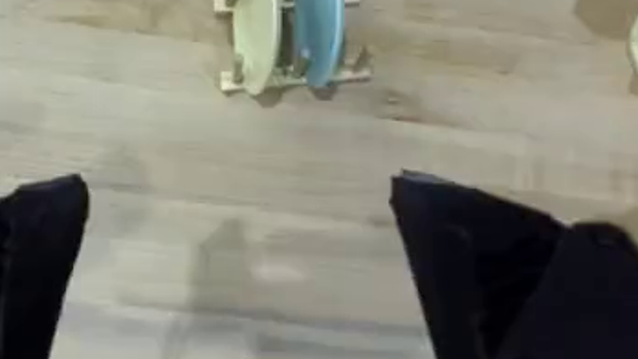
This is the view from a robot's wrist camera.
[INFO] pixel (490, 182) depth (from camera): 593 millimeters
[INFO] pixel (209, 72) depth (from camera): 563 millimeters
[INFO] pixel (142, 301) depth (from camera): 532 millimeters
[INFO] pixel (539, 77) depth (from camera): 611 millimeters
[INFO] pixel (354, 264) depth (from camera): 565 millimeters
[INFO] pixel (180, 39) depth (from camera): 561 millimeters
